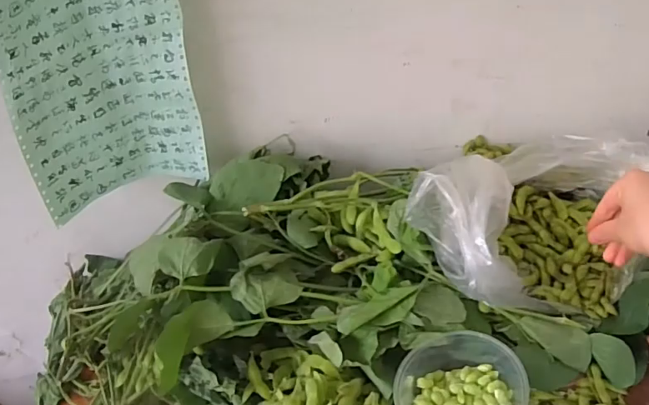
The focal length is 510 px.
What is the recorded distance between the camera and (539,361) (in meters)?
0.467

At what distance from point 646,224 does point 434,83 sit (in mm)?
306

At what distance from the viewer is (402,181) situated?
1.863ft

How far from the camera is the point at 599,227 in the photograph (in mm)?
438

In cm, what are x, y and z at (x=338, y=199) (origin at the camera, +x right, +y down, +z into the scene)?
(1.5, -0.4, 55.9)

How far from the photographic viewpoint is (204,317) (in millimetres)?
470

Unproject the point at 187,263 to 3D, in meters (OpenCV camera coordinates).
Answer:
(-0.134, 0.052, 0.475)

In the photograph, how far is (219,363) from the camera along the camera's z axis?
531 millimetres

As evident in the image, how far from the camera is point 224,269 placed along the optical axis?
1.767 ft

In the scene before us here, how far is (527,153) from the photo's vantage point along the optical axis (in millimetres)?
532

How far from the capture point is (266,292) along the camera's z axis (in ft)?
1.581

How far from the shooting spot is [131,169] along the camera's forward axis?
64.1cm

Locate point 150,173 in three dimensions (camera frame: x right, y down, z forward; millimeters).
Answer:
(-234, -41, 647)

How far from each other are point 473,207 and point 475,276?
0.064 m
